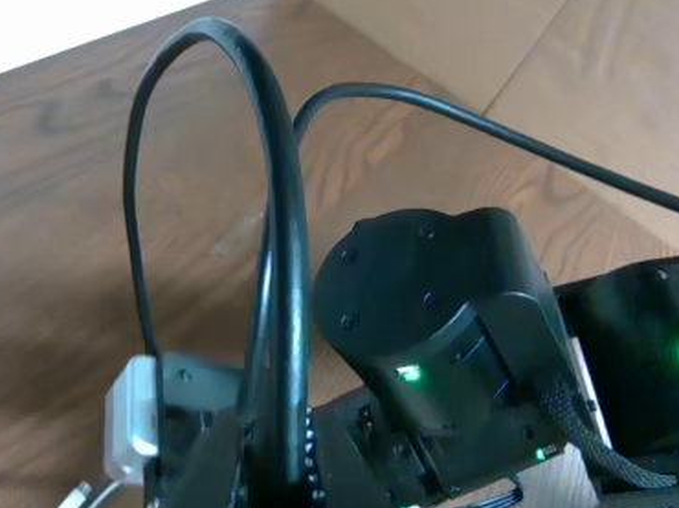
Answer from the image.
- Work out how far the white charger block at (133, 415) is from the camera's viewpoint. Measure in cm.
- Around 20.9 cm.
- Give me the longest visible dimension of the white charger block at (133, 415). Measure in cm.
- Around 4.4 cm.
